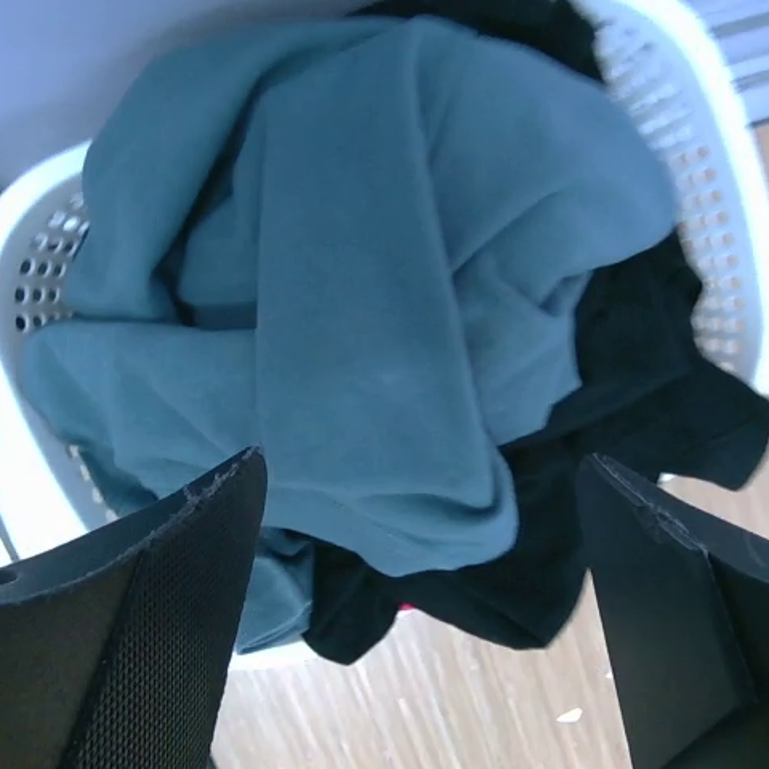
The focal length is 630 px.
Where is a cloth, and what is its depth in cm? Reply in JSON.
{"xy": [316, 279], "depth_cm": 19.6}
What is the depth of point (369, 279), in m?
0.20
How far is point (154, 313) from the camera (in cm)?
22.0
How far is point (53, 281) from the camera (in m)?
0.28
